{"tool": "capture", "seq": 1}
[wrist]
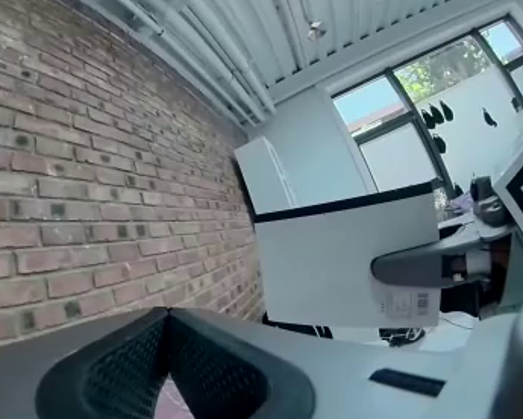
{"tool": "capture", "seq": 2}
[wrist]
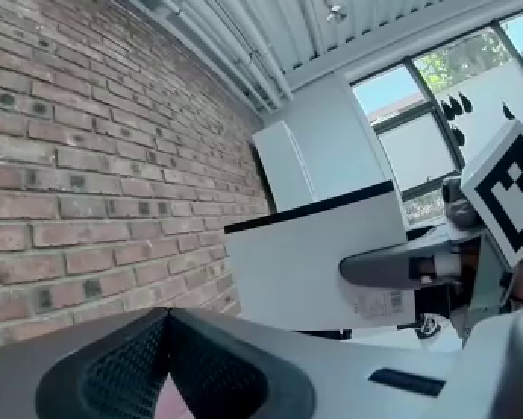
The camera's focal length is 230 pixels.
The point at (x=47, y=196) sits 30.7 centimeters from the camera.
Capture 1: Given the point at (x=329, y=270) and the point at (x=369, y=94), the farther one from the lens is the point at (x=369, y=94).
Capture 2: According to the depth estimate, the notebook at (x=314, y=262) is 24.4 centimeters from the camera.
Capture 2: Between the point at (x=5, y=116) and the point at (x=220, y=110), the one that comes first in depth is the point at (x=5, y=116).
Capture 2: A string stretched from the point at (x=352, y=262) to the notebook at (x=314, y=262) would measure 3.7 centimeters.
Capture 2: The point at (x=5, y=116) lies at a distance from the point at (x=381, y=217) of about 62.0 centimeters.
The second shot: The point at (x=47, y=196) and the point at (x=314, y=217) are 45.7 centimeters apart.
